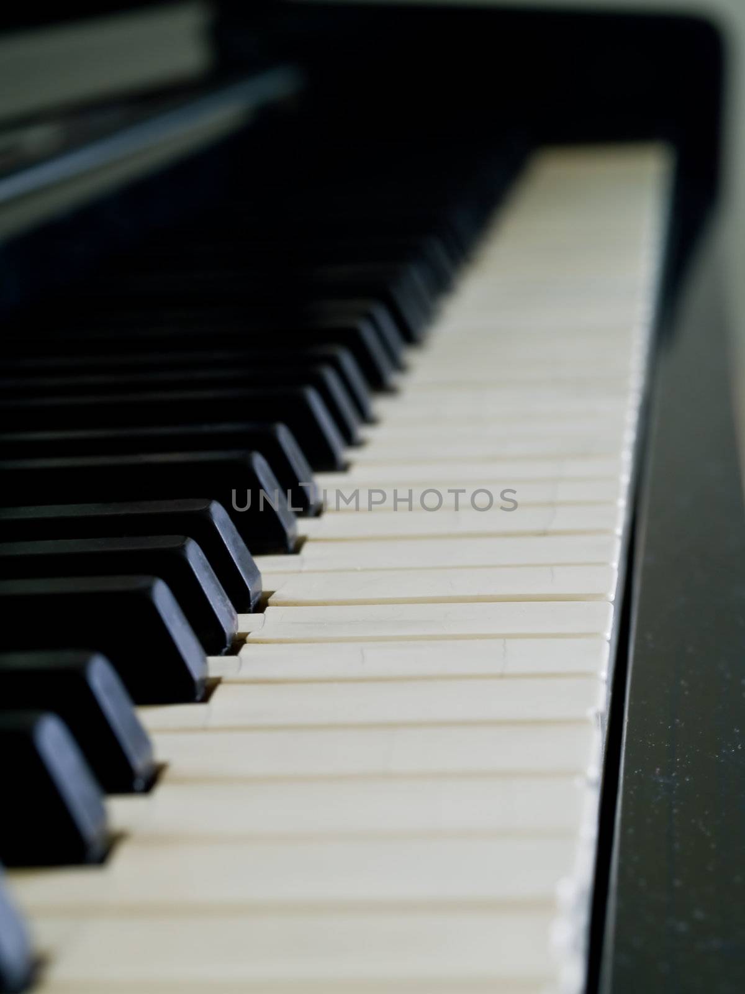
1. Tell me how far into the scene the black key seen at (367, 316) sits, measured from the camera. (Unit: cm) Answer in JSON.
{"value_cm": 31.9}
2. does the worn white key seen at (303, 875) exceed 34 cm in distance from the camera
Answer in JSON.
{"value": false}
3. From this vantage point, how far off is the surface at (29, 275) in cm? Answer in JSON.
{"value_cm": 32.9}
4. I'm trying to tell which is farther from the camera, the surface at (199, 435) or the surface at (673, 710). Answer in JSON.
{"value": "surface at (199, 435)"}
